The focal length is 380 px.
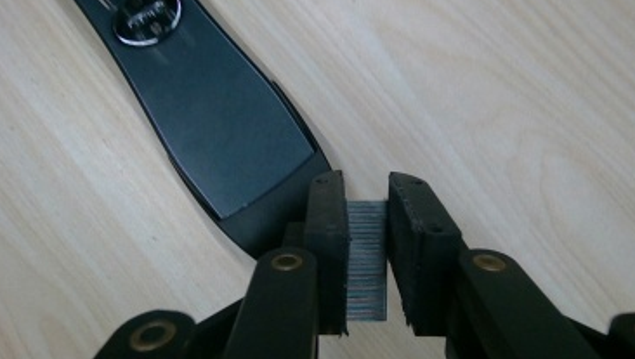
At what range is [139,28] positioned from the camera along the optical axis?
0.482ft

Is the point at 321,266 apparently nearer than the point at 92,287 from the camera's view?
Yes

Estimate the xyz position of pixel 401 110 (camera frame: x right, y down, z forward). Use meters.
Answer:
(0.035, -0.029, 0.155)

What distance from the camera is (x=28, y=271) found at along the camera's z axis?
15.1cm

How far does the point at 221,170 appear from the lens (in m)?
0.139

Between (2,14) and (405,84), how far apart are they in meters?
0.176

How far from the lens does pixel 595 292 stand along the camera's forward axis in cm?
14.2

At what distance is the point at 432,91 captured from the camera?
6.14 inches

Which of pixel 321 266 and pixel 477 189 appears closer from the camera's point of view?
pixel 321 266

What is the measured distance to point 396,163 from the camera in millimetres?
152

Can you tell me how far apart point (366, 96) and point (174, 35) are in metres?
0.079

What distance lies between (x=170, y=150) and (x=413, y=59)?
104 mm

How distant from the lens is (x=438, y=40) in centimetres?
15.9

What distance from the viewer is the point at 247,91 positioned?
0.143 meters

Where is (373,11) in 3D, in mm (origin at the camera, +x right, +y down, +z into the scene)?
(25, -73, 162)

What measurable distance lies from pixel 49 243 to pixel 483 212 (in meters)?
0.173

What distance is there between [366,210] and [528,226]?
91mm

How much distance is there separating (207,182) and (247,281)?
0.041m

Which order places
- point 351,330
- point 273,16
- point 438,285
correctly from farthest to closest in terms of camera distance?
1. point 273,16
2. point 351,330
3. point 438,285

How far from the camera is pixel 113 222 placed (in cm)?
15.3

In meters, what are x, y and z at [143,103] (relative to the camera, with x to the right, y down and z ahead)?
(-0.066, -0.029, 0.145)

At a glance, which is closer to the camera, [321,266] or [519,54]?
[321,266]

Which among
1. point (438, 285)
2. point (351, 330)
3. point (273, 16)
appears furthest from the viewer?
point (273, 16)
